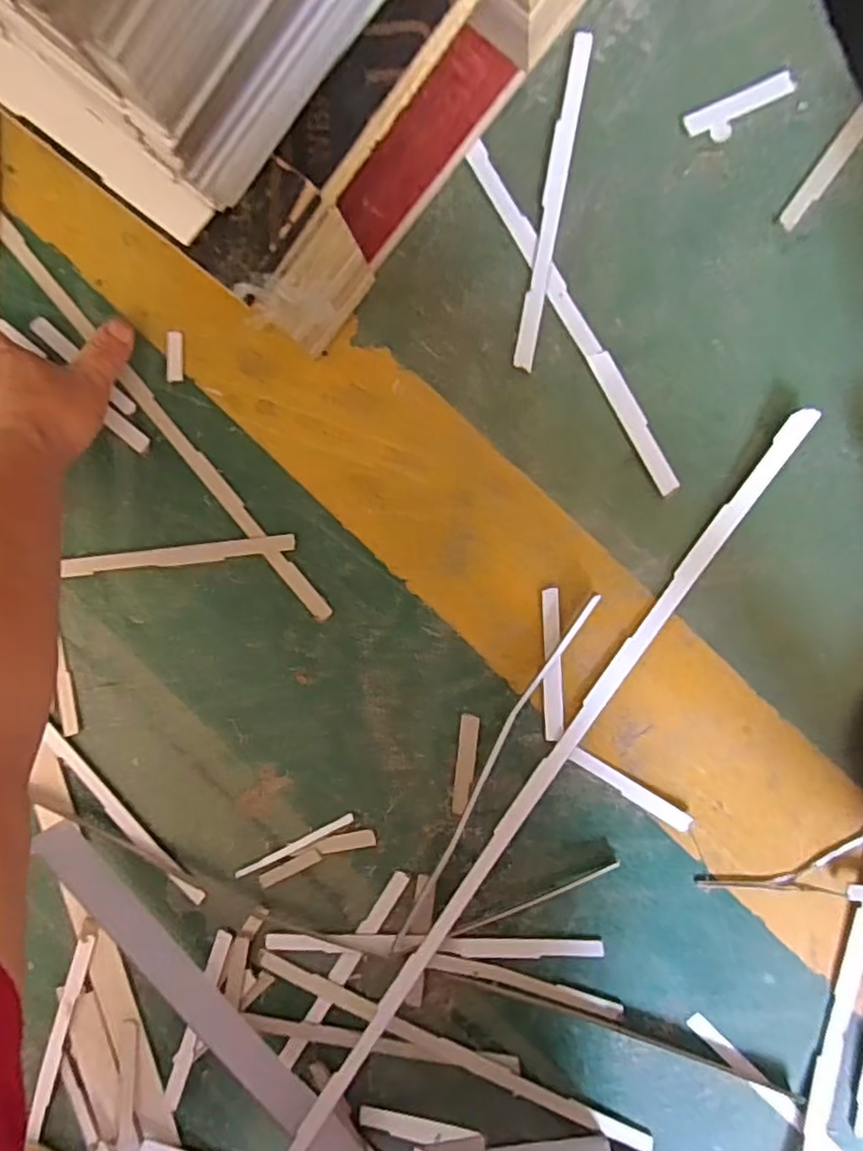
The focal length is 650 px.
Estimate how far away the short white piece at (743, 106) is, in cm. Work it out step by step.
Endpoints: (687, 135), (796, 85)
True size ≈ 6.9 cm
Size in the image = √((796 − 687)² + (135 − 85)²) = 120 px
Depth = focal length × true size / size in the image = 650 × 6.9 / 120 = 37.4 cm
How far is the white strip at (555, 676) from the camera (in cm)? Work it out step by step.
Endpoints: (551, 586), (554, 741)
True size ≈ 9.9 cm
Size in the image = √((554 − 551)² + (741 − 586)²) = 155 px
Depth = focal length × true size / size in the image = 650 × 9.9 / 155 = 41.5 cm
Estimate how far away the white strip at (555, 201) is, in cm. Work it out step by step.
Endpoints: (583, 30), (523, 371)
True size ≈ 20.8 cm
Size in the image = √((583 − 523)² + (371 − 30)²) = 346 px
Depth = focal length × true size / size in the image = 650 × 20.8 / 346 = 39.1 cm
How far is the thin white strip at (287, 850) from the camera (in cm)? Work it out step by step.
Endpoints: (235, 879), (355, 817)
True size ≈ 9.4 cm
Size in the image = √((355 − 235)² + (879 − 817)²) = 135 px
Depth = focal length × true size / size in the image = 650 × 9.4 / 135 = 45.3 cm
